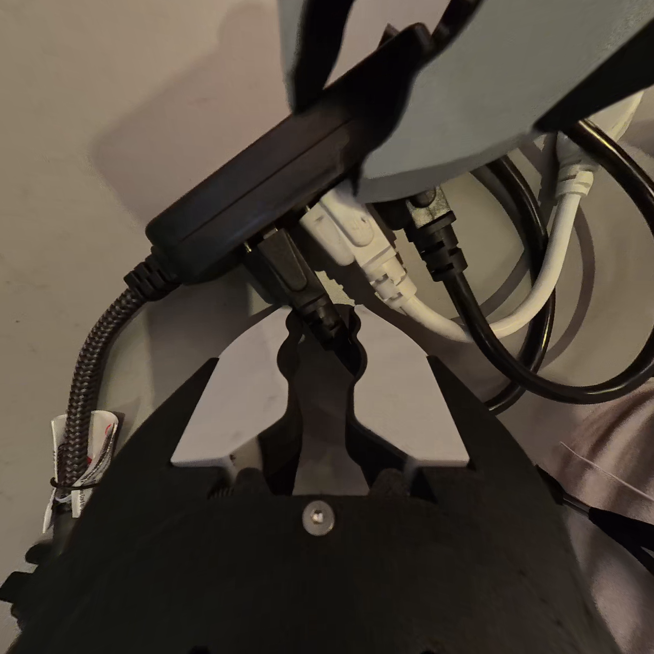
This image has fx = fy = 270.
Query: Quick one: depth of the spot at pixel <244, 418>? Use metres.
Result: 0.073 metres.
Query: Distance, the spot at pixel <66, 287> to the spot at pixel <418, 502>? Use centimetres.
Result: The distance is about 16.6 centimetres.
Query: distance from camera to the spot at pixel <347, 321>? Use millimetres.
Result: 151 millimetres, roughly.
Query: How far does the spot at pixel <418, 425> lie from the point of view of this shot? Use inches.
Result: It's roughly 2.8 inches from the lens.
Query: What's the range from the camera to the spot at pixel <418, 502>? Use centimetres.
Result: 5.2 centimetres from the camera.
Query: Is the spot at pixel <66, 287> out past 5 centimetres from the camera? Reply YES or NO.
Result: YES
